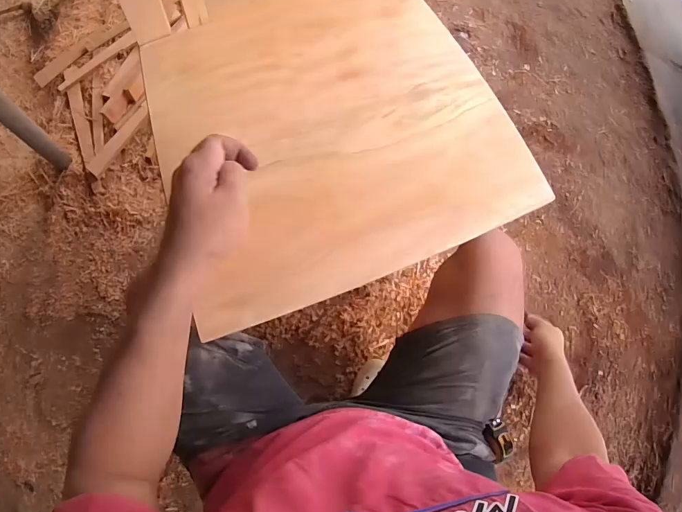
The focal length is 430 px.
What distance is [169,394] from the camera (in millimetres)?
347

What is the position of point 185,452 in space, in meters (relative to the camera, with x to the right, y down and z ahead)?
(-0.205, 0.276, 0.516)

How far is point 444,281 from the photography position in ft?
2.102

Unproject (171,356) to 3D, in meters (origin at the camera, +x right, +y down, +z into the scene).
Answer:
(-0.145, 0.090, 0.344)

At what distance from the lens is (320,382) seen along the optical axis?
2.797 feet

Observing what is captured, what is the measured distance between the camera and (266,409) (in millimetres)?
523

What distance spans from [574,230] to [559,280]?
0.423ft

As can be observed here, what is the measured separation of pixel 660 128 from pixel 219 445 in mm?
1323

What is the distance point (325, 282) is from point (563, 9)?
49.75 inches

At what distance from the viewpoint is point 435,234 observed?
463mm

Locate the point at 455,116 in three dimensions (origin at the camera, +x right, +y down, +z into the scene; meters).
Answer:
(0.147, -0.170, 0.501)

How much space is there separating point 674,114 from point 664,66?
18.2 cm

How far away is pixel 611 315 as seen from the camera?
874 millimetres

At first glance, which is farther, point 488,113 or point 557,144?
point 557,144

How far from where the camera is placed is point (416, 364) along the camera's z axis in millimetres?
596

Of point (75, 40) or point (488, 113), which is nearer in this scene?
point (488, 113)

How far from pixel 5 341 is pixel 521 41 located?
1.581 metres

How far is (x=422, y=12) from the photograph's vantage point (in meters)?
0.528

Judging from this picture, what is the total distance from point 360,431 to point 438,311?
0.825ft

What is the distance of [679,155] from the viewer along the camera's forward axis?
917 mm
